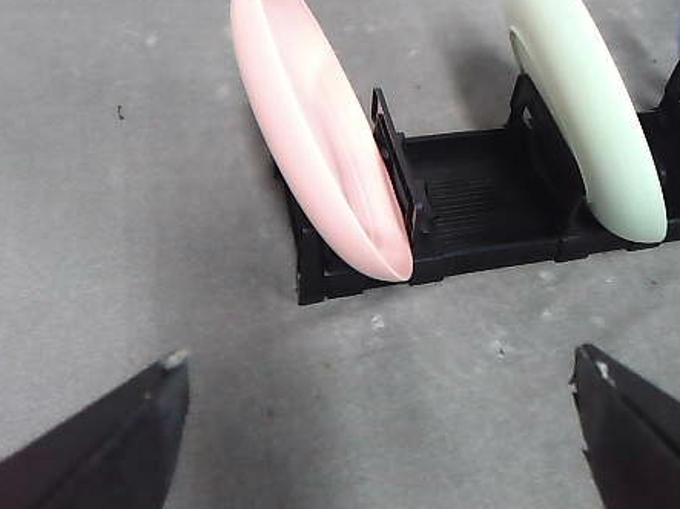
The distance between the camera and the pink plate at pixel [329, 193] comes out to thirty-one centimetres.
